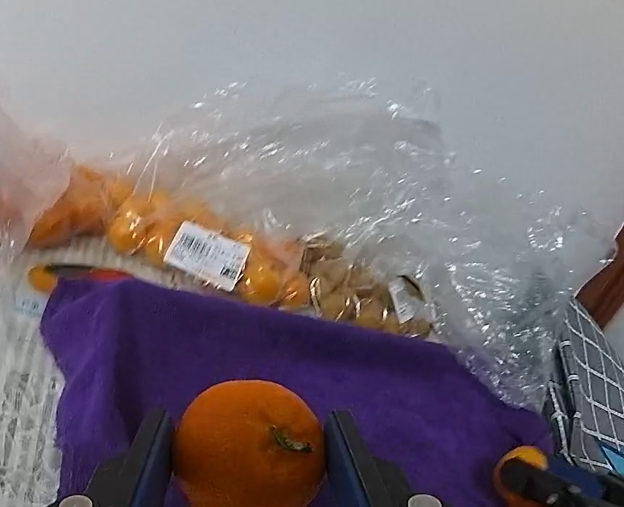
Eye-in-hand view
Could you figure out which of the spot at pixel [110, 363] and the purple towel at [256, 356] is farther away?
the purple towel at [256, 356]

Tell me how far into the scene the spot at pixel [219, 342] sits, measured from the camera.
26.1 centimeters

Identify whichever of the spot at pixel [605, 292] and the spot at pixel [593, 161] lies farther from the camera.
the spot at pixel [605, 292]

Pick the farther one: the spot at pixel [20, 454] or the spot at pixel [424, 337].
the spot at pixel [424, 337]

